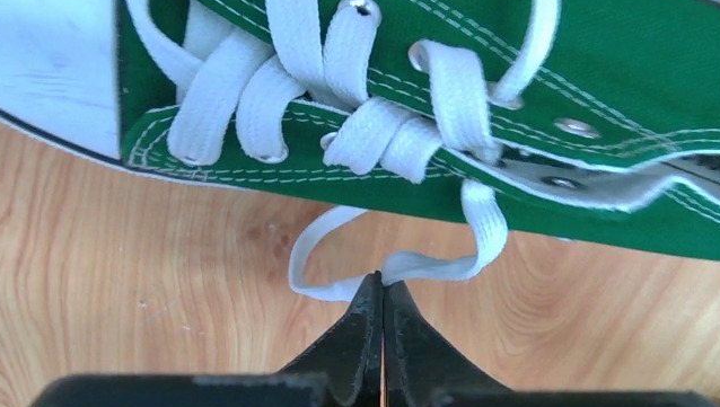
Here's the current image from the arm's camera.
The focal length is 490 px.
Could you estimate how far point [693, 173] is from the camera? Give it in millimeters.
Roughly 111 millimeters from the viewpoint.

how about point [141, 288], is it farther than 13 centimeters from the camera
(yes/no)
Yes.

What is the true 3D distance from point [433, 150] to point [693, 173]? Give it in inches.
About 2.6 inches.

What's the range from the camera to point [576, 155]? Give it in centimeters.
The camera is 9.2 centimeters from point [576, 155].

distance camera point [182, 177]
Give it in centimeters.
Roughly 13.3 centimeters.

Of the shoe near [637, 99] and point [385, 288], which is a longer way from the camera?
Point [385, 288], by depth.

